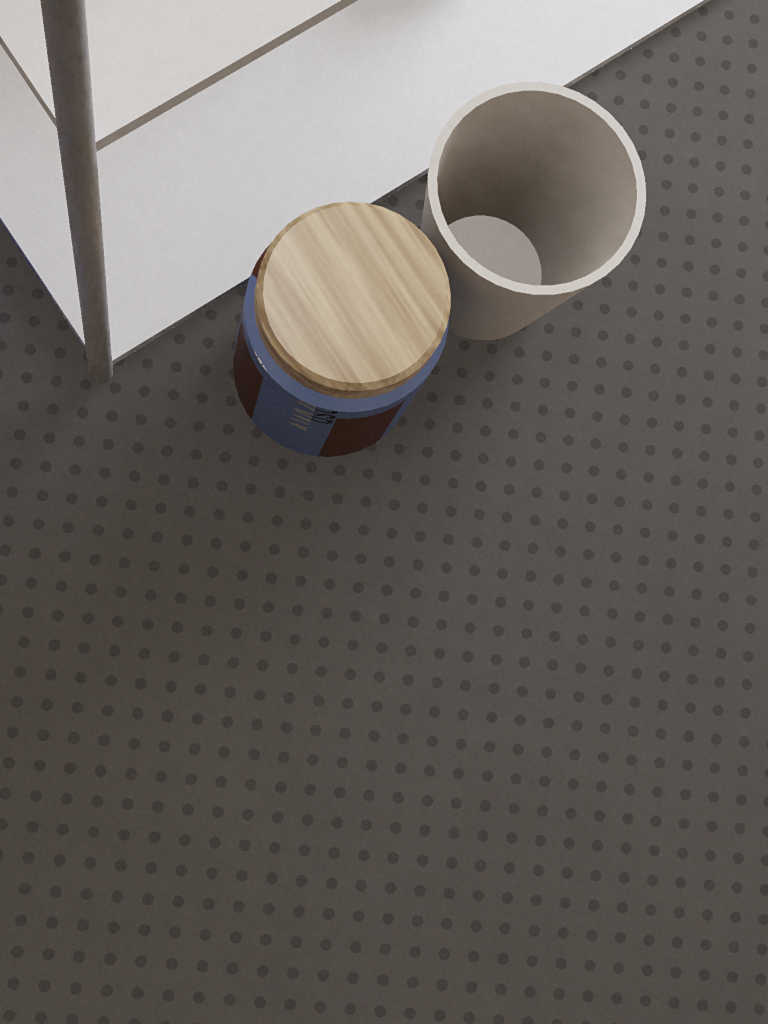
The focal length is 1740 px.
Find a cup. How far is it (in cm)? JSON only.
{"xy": [529, 203], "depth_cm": 63.2}
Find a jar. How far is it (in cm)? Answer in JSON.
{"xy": [340, 328], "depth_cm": 53.6}
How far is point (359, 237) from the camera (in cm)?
54.2
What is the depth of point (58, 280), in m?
0.621
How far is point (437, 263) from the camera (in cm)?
54.4
